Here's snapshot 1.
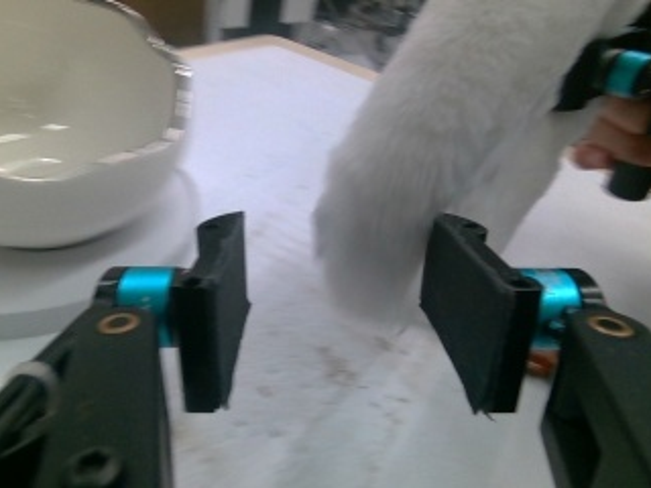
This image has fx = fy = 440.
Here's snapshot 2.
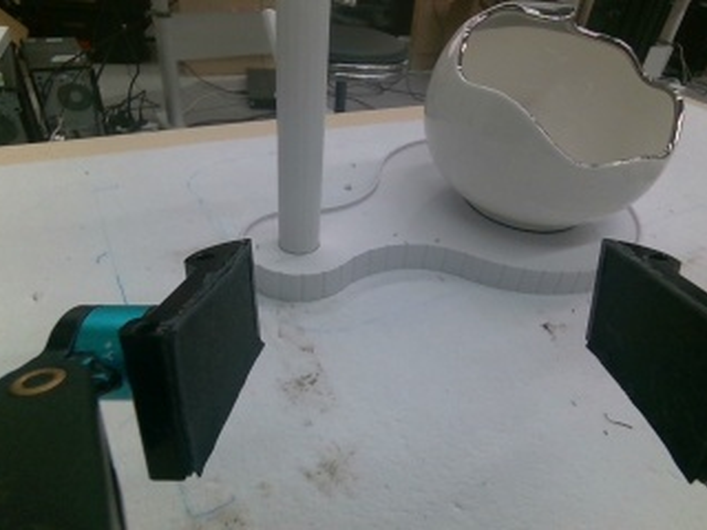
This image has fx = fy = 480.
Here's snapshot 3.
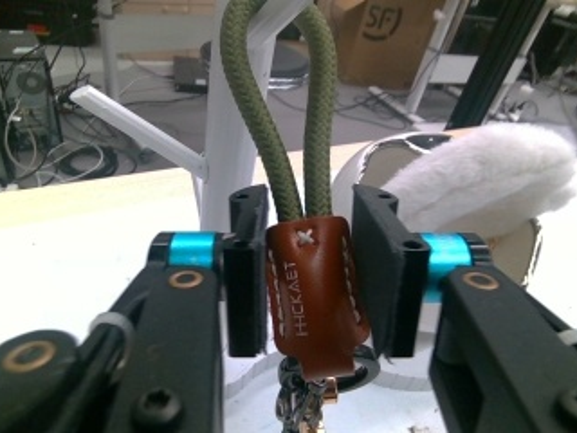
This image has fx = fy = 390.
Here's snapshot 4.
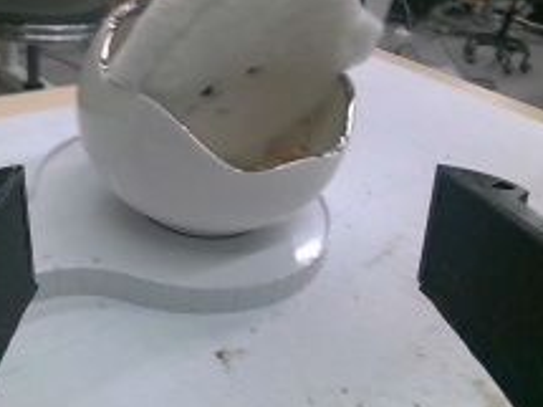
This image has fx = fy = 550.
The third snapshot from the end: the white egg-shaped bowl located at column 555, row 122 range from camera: 30.9 cm
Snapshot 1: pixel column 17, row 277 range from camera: 18.5 cm
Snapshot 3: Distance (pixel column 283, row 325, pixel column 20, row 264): 25.1 cm
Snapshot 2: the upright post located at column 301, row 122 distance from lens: 19.9 cm
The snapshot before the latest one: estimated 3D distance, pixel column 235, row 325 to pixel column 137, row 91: 212.0 cm
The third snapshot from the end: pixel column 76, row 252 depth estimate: 24.2 cm
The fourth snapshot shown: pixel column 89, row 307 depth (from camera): 23.6 cm
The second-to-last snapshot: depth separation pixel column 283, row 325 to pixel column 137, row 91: 186.3 cm
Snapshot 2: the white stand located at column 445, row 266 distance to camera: 25.3 cm
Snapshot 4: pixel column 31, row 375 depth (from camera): 19.9 cm
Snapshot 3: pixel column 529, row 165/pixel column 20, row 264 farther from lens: pixel column 20, row 264
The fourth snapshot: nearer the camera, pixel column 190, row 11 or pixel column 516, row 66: pixel column 190, row 11
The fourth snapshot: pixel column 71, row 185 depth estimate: 28.8 cm
